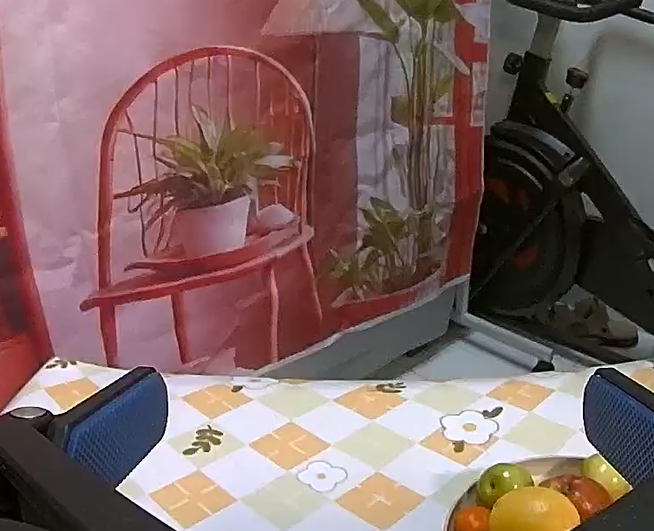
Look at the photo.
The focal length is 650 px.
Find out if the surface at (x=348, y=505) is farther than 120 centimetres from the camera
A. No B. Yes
A. No
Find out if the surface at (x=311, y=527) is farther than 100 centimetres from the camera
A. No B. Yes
A. No
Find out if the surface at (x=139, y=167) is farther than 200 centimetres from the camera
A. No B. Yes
A. No
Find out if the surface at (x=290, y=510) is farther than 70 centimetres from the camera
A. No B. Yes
A. No
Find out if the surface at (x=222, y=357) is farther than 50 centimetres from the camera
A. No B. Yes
B. Yes
